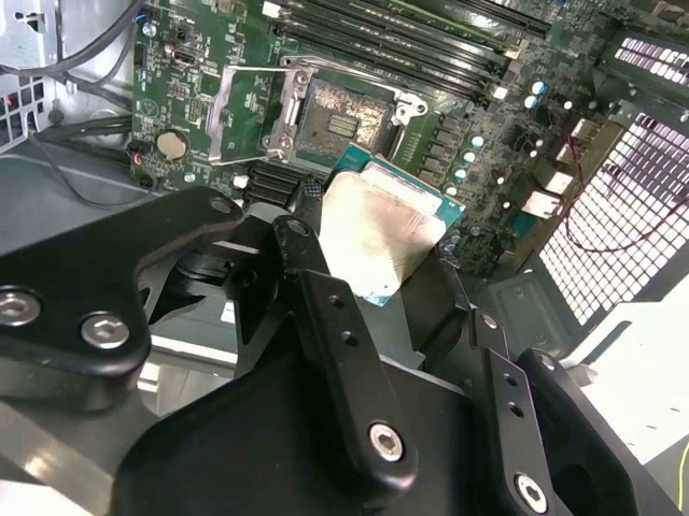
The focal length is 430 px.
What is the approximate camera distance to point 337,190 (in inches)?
5.38

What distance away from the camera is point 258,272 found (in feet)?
0.355

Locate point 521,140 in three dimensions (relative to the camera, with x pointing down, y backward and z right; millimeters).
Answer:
(-81, -295, 124)

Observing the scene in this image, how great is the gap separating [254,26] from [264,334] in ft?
0.772

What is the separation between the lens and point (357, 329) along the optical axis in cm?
8.1

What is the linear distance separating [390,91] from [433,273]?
0.185 metres

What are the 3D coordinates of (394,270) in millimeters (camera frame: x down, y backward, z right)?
(5, -148, 18)

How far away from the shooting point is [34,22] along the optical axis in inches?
7.59

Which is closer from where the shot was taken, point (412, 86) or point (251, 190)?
point (412, 86)

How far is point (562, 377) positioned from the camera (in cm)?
10.5

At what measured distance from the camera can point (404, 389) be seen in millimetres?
81

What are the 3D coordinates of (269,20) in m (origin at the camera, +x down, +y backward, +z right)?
(-0.143, -0.258, -0.044)

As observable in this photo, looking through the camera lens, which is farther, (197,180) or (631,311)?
(197,180)

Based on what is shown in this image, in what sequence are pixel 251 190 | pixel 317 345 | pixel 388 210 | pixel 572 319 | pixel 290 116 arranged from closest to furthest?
pixel 317 345, pixel 388 210, pixel 572 319, pixel 290 116, pixel 251 190

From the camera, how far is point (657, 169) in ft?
0.756

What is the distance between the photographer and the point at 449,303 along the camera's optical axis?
0.399 ft

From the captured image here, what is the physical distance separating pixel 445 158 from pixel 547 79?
82mm

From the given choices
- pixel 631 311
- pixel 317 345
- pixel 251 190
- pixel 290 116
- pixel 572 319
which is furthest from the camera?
pixel 251 190

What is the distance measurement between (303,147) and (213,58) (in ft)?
0.266

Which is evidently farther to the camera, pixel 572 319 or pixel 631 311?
pixel 572 319

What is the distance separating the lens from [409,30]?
26.1cm

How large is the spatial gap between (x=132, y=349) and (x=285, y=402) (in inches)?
0.97

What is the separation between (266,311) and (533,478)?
6.2 centimetres
